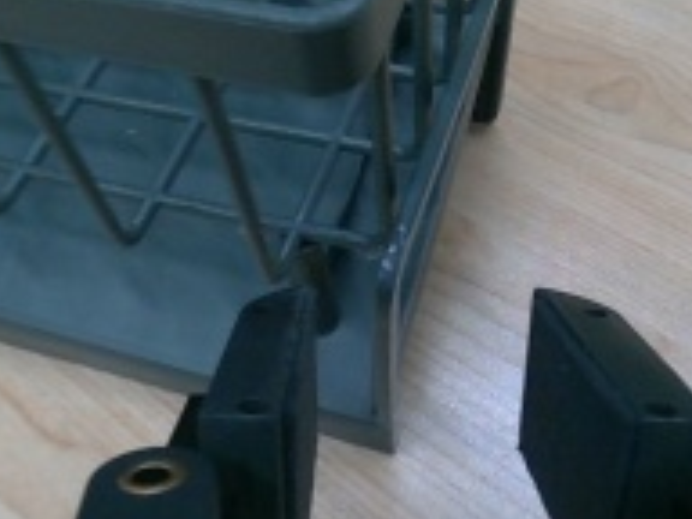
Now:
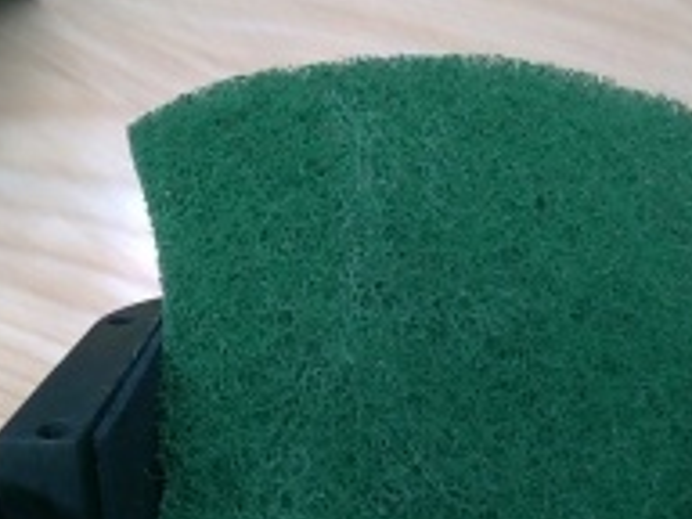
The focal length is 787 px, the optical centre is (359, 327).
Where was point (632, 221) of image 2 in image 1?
out of view
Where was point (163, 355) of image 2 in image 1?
on the gripper
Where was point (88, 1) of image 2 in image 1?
out of view
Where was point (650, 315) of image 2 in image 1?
out of view
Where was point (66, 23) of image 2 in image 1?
out of view
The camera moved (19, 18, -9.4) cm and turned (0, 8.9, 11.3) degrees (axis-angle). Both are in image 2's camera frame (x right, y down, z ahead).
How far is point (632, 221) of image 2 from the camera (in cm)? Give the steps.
Same point in image 1: out of view, so can't triangulate
Estimated depth ≈ 8.0 cm
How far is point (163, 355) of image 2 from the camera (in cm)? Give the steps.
Same point in image 1: it moves with the camera, so can't triangulate
Estimated depth ≈ 8.5 cm
